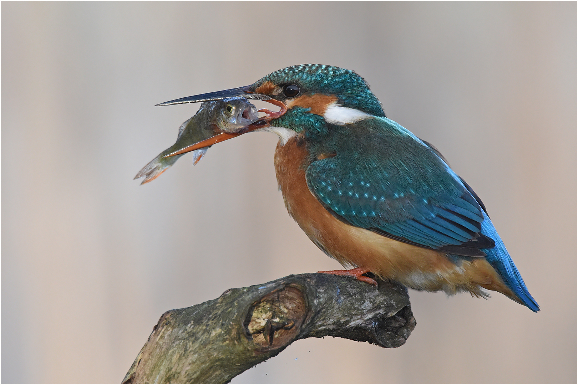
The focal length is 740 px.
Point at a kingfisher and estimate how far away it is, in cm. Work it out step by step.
Position in the image: (373, 188)
Endpoints: (240, 87), (538, 309)
Size in pixels = √((538 − 240)² + (309 − 87)²) = 372 px
Actual size ≈ 13.8 cm
Distance = focal length × actual size ÷ size in pixels = 740 × 13.8 ÷ 372 = 27.5 cm
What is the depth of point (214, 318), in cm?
22.8
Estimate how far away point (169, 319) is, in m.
0.23
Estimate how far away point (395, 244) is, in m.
0.27
